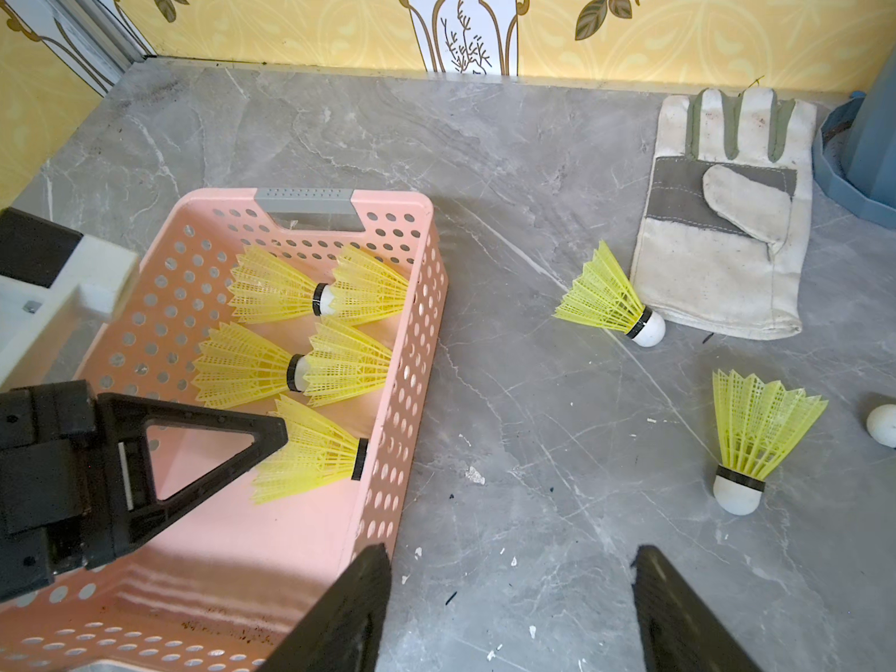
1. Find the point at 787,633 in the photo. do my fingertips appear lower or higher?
higher
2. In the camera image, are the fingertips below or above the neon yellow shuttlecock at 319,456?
below
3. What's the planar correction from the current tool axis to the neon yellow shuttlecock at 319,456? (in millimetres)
124 mm to the left; 90 mm down
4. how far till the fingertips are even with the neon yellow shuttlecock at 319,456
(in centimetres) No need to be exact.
14 cm
